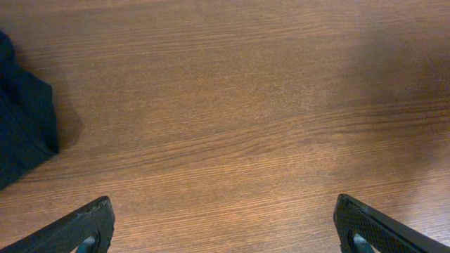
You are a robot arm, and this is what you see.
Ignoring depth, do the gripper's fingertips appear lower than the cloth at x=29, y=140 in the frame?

yes

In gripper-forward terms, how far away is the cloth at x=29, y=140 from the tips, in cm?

14.9 cm

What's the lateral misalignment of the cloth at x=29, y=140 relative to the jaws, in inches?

8.7 in to the left

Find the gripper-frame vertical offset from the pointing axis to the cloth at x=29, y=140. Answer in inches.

2.1 in down

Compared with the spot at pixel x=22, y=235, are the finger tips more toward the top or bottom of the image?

top

